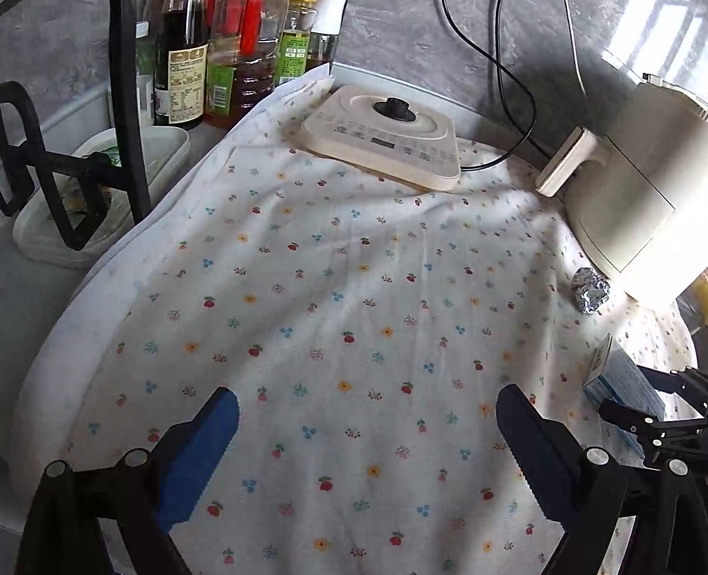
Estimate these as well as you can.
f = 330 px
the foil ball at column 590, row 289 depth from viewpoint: 0.253 m
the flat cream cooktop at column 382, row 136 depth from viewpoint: 0.325 m
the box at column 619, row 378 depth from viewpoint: 0.194 m
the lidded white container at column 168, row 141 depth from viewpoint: 0.265 m
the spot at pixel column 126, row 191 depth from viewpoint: 0.148 m
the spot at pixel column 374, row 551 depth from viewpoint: 0.120 m
